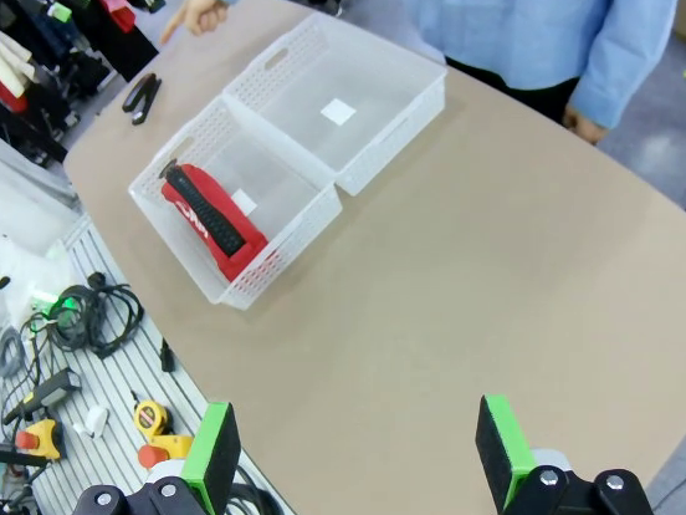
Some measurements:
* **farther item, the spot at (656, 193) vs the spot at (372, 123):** The spot at (372, 123)
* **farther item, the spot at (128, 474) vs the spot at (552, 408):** The spot at (128, 474)
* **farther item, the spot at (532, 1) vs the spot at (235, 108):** The spot at (235, 108)
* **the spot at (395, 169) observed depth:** 24 inches
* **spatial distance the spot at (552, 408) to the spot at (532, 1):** 20 inches
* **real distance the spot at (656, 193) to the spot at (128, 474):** 38 inches
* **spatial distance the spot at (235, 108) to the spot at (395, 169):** 11 inches
